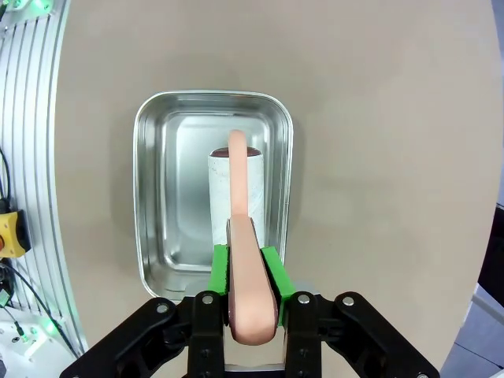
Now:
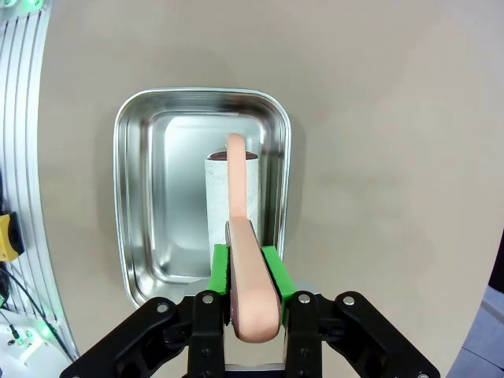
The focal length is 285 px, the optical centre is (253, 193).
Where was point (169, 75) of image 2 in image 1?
[181, 79]
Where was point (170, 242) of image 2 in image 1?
[180, 233]
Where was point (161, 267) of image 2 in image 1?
[171, 256]
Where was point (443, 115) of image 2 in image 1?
[432, 115]
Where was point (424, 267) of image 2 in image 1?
[417, 257]
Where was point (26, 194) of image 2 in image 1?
[34, 193]
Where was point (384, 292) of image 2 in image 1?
[379, 281]
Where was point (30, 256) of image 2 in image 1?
[36, 253]
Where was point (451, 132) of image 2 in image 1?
[440, 131]
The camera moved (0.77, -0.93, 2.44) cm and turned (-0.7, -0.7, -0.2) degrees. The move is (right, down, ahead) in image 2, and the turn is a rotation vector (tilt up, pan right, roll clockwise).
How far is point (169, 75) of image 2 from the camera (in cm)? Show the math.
Same point in image 1: (181, 79)
Lens distortion: too large to triangulate
Depth by eye ≈ 23.3 cm
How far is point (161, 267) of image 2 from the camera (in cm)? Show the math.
Same point in image 1: (171, 256)
Lens distortion: too large to triangulate
Depth by eye ≈ 26.7 cm
